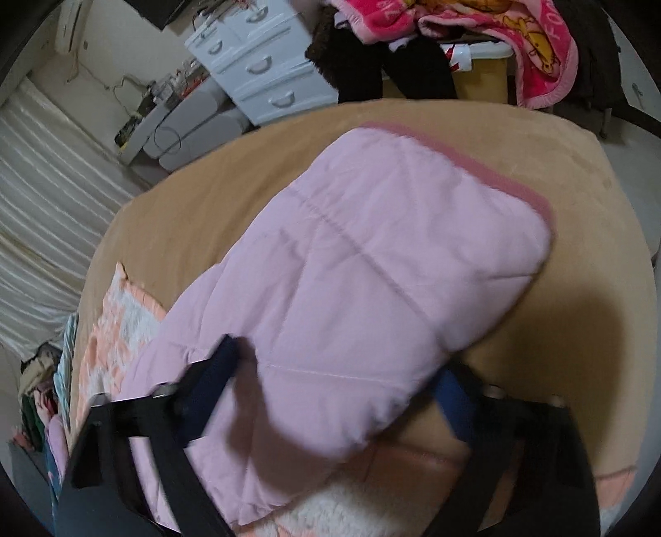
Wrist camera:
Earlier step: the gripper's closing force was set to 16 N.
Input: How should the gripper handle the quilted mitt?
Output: Pinch the soft fabric firmly and lift it slowly so it doesn't slip or snag.
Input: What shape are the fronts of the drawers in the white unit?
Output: Rectangular
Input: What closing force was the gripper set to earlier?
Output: The gripper's closing force was set to 16 N.
Input: Need depth of point <131, 159> from the camera. Roughly is fine.
Output: 1.66m.
Input: How far away does the dusty-red cuff at <471, 165> sit from the point where this was shot? Roughly is fine.
Output: 0.10m.
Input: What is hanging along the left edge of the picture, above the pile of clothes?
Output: A pale, shiny curtain
